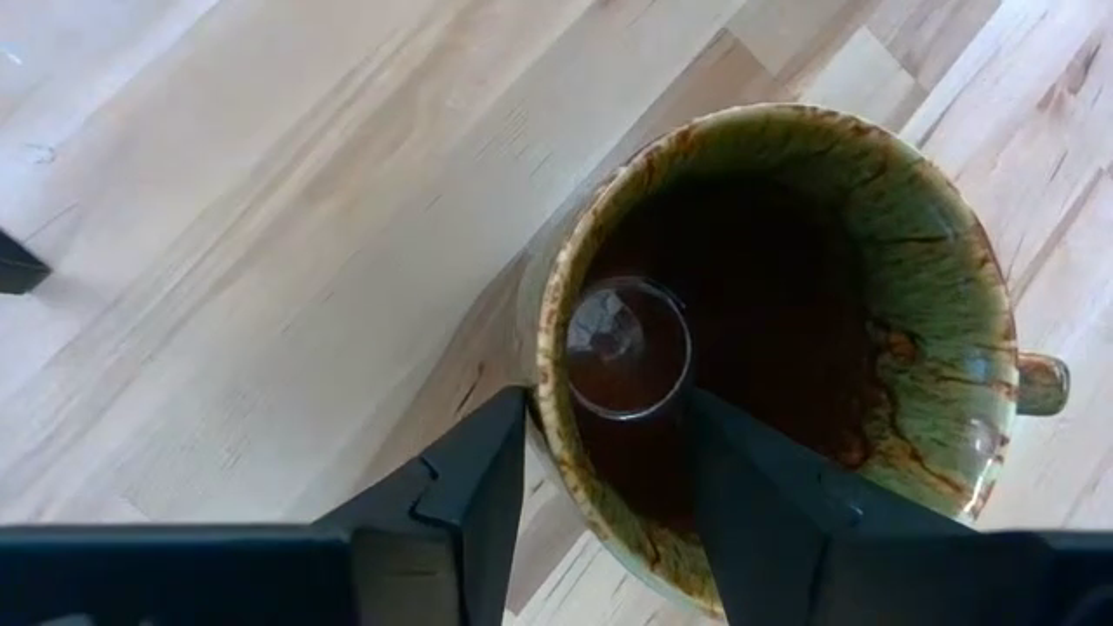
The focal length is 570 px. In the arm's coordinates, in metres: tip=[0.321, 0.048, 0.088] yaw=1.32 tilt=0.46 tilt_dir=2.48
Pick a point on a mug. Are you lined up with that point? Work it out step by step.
Mug: at (960, 381)
Where the gripper would land: (534, 389)
Gap right in the image ≈ 0.078 m
Gap up in the image ≈ 0.006 m
Image right, in the arm's axes = (cos(yaw), sin(yaw)) = (cos(1.32), sin(1.32)) = (0.248, 0.969)
Image up, in the arm's axes = (-sin(yaw), cos(yaw)) = (-0.969, 0.248)
Move = gap right × image right + gap up × image up = 0.078 × (0.248, 0.969) + 0.006 × (-0.969, 0.248) = (0.014, 0.077) m
New position = tip + move = (0.321, 0.048) + (0.014, 0.077) = (0.335, 0.125) m
Length of the move = √(0.014² + 0.077²) = 0.078 m
Lined up (within 0.02 m)? 0.078 ≥ 0.02, so no
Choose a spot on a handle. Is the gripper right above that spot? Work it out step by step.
Handle: at (1046, 374)
Where the gripper would land: (534, 389)
Gap right in the image ≈ 0.107 m
Gap up in the image ≈ 0.007 m
Image right, in the arm's axes = (cos(yaw), sin(yaw)) = (cos(1.32), sin(1.32)) = (0.248, 0.969)
Image up, in the arm's axes = (-sin(yaw), cos(yaw)) = (-0.969, 0.248)
Move = gap right × image right + gap up × image up = 0.107 × (0.248, 0.969) + 0.007 × (-0.969, 0.248) = (0.020, 0.105) m
New position = tip + move = (0.321, 0.048) + (0.020, 0.105) = (0.341, 0.153) m
Length of the move = √(0.020² + 0.105²) = 0.107 m
Lined up (within 0.02 m)? 0.107 ≥ 0.02, so no
